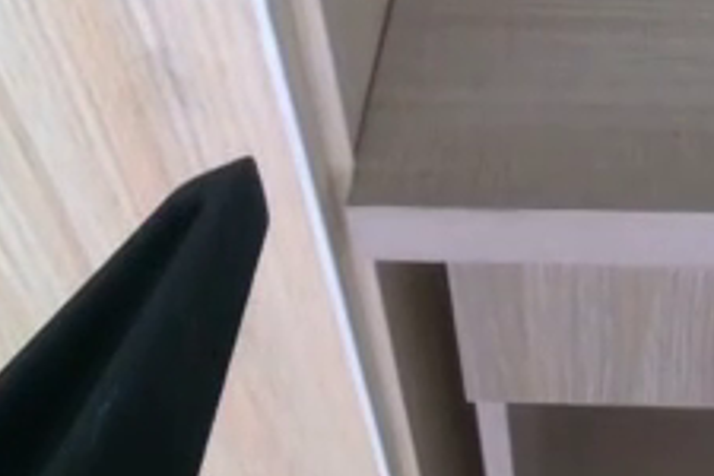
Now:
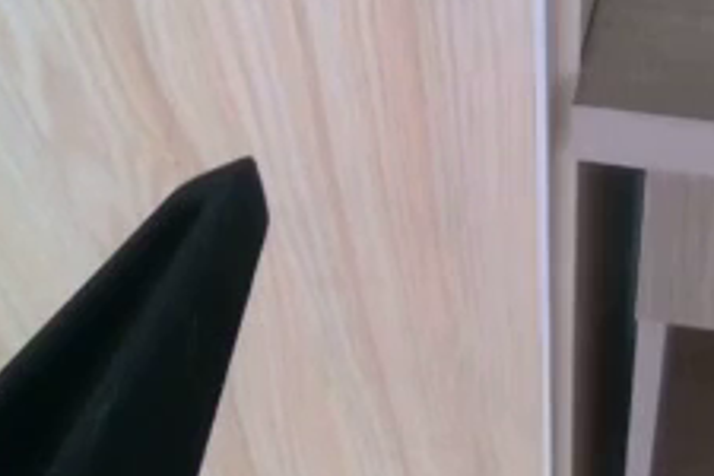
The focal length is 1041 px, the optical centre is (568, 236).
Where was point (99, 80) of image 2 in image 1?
out of view
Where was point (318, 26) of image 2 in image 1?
[47, 151]
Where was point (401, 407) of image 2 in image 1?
out of view
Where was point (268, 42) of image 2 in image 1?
out of view
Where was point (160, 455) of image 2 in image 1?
on the gripper
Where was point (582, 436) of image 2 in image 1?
out of view
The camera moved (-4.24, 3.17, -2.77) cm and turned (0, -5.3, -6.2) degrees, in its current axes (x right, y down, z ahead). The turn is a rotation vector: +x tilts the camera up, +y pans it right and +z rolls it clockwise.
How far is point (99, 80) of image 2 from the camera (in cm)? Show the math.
In image 1: out of view, so can't triangulate
Estimated depth ≈ 40.9 cm
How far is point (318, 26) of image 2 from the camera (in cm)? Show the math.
In image 1: (47, 151)
Lens distortion: small
Without the rotation = (47, 151) rotated by (0, 5.3, 6.2) degrees = (174, 106)
Parallax in x = 174 - 318 = -144 px
Pixels from centre = 174 - 568 = -394 px
Depth = (focal length × move right - pixels from centre × move ahead) / parallax = (1041 × (-4.24) - (-394) × (-2.77)) / (-144) = (-4413.84 - 1091.38) / (-144) = -5505.22 / (-144) = 38.2 cm
